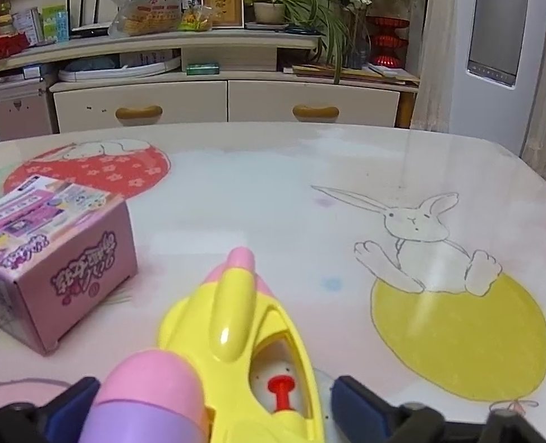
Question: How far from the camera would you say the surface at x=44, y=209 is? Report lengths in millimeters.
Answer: It's 179 millimetres away.

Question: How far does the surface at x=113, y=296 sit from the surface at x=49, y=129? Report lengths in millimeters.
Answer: roughly 1216 millimetres

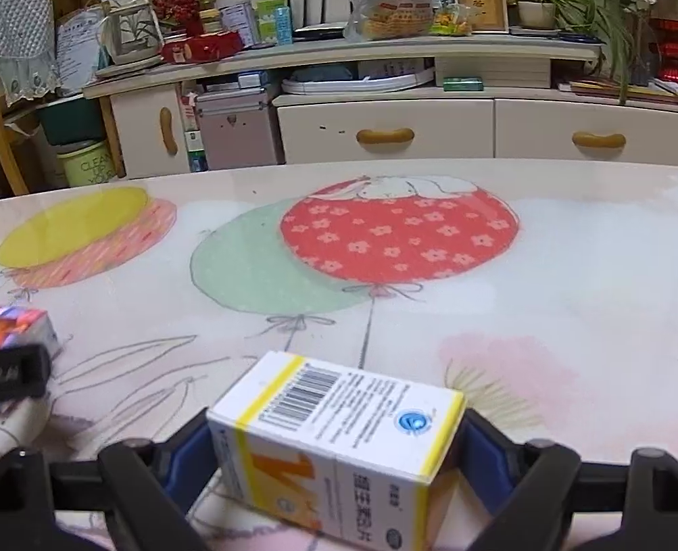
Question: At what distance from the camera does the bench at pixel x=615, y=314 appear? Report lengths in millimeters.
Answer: It's about 203 millimetres away.

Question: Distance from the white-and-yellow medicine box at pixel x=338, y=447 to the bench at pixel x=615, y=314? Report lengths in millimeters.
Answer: ~161 millimetres

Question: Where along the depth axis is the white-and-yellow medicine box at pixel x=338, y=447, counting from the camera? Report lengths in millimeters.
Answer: Depth: 103 millimetres.

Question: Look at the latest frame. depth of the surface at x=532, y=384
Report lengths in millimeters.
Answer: Close to 176 millimetres.

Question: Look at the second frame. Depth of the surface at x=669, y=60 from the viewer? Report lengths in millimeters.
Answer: It's roughly 1117 millimetres from the lens.

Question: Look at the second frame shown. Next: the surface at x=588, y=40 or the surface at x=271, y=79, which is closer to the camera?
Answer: The surface at x=588, y=40 sits closer.

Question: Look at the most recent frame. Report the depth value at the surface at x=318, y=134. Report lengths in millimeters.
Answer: Estimated at 1252 millimetres.

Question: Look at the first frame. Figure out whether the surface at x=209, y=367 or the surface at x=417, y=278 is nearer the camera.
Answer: Going with the surface at x=209, y=367.

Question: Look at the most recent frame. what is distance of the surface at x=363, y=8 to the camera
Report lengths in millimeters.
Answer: Somewhere near 1150 millimetres.

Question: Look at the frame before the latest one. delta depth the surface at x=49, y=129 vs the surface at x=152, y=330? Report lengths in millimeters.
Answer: 1003 millimetres more distance.

